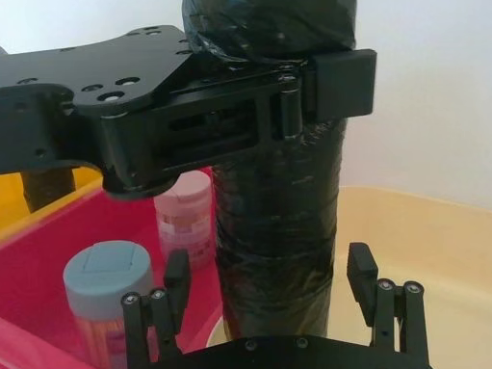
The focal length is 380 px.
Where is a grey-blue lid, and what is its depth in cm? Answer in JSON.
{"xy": [110, 269], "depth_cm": 22.0}
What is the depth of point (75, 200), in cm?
31.6
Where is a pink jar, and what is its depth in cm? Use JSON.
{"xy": [184, 206], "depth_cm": 30.7}
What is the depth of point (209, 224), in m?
0.33
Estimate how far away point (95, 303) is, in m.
0.21
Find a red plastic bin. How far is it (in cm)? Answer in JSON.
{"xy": [7, 304], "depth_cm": 26.8}
